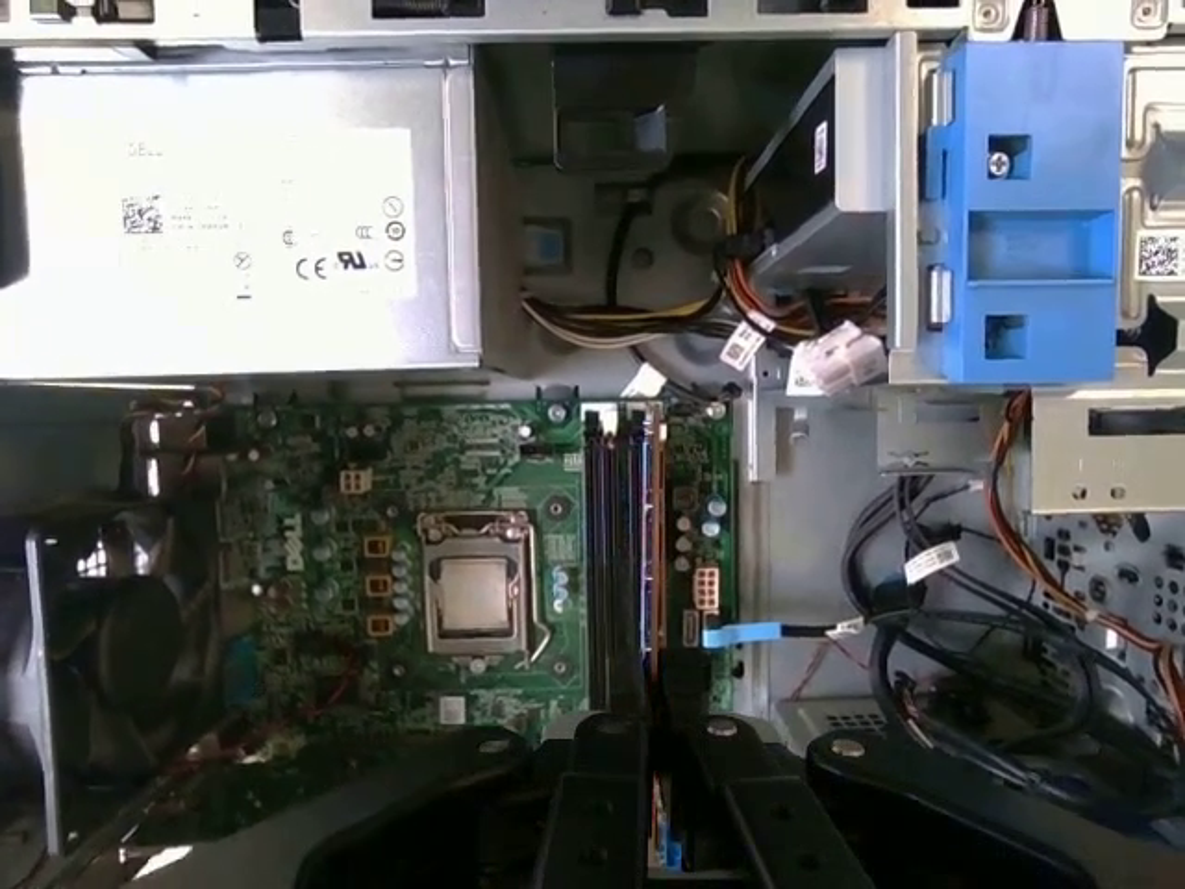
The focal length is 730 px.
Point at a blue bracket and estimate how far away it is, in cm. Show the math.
Location: (1028, 206)
Edges: (1019, 384), (1023, 44)
Size in the image = √((1023 − 1019)² + (384 − 44)²) = 340 px
Real size ≈ 8.2 cm
Depth = focal length × real size / size in the image = 730 × 8.2 / 340 = 17.6 cm
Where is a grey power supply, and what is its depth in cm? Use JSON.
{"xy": [224, 223], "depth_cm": 18.6}
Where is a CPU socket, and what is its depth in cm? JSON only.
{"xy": [476, 593], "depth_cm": 33.4}
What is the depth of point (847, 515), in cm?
35.6
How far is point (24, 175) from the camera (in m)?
0.185
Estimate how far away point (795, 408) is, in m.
0.348
